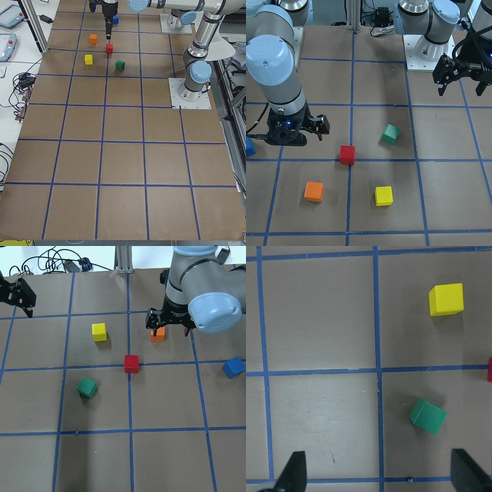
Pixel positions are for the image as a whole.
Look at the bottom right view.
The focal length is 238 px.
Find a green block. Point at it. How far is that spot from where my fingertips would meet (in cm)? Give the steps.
Where the fingertips would meet: at (376, 455), depth ≈ 16.0 cm
Green block: at (427, 415), depth ≈ 45.2 cm
Forward = object depth - fingertip depth = 45.2 - 16.0 = 29.2 cm
Right of the fingertips ≈ 12.0 cm
Down from the fingertips ≈ 3.0 cm
Total distance = √(forward² + right² + down²) = √(29.2² + 12.0² + 3.0²) = 31.7 cm
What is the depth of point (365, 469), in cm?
51.5
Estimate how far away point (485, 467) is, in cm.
50.7
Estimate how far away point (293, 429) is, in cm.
51.4
